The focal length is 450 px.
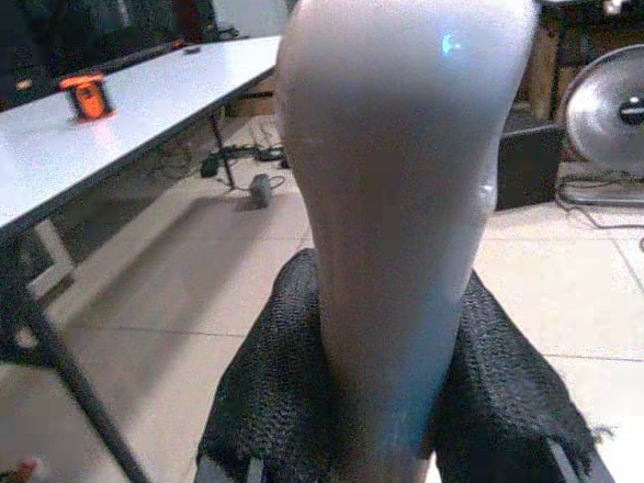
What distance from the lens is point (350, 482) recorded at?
7.4cm

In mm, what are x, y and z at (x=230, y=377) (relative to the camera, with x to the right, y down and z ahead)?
(-13, 19, 64)

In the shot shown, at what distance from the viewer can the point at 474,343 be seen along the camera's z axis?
0.205 ft

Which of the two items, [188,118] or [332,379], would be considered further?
[188,118]

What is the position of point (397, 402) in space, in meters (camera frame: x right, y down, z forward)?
(0.010, 0.022, 0.061)

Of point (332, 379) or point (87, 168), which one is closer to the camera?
point (332, 379)

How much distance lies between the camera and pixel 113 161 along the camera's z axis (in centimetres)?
64.0

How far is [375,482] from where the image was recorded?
0.072 meters

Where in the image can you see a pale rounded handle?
(402, 142)

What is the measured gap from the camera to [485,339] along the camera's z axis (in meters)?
0.063

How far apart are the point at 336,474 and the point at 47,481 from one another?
3.614 feet

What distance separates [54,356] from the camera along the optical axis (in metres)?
0.632

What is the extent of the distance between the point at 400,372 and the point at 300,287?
0.069 ft

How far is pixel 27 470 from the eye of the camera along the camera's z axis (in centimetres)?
91.4

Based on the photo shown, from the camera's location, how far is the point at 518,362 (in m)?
0.061

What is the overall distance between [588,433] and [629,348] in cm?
111.0

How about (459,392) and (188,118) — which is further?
(188,118)
